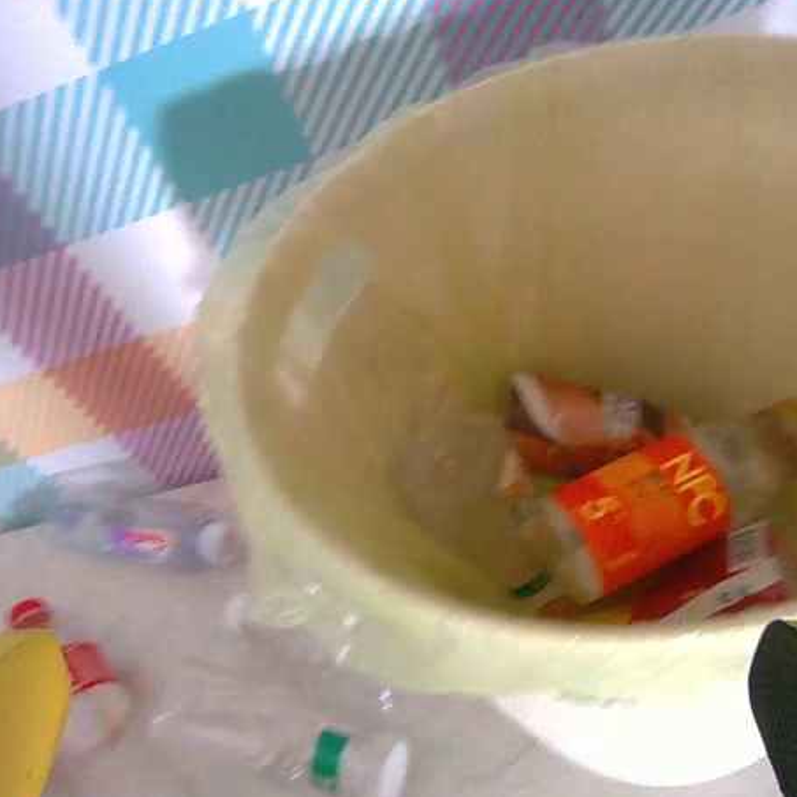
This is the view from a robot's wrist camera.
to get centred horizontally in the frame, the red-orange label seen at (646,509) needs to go left.
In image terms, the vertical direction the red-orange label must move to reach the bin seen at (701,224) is up.
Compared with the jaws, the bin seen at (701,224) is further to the right in the image.
